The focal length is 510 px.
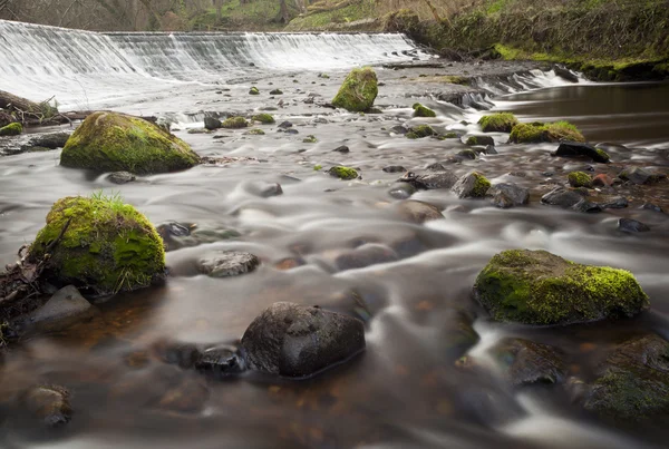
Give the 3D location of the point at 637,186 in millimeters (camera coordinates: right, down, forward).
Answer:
(3532, -442, 5934)

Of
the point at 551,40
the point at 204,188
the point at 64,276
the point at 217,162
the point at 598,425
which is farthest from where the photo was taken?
the point at 551,40

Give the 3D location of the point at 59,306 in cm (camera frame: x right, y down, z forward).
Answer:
(-172, 52, 319)

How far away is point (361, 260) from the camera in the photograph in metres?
4.16

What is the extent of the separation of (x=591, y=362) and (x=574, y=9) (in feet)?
85.5

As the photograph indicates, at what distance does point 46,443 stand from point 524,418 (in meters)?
2.18

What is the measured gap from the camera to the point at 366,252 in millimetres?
4289

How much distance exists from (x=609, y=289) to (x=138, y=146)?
5.92 m

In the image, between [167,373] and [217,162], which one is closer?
[167,373]

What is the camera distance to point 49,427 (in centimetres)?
231

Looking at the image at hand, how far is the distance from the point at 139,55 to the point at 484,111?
16.3m

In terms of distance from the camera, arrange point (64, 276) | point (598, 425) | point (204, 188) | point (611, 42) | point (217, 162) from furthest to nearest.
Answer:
point (611, 42), point (217, 162), point (204, 188), point (64, 276), point (598, 425)

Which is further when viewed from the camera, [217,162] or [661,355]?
[217,162]

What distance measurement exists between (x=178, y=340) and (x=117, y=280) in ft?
2.73

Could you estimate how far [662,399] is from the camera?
94.7 inches

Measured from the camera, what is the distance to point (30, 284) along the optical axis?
10.7ft

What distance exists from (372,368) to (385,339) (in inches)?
11.9

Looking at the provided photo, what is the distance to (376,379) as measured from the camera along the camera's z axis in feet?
9.02

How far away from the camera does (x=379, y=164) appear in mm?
7582

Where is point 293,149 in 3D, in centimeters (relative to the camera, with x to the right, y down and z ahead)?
(-70, -129, 880)

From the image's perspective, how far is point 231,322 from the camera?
319cm

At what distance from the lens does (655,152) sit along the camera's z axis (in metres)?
8.07
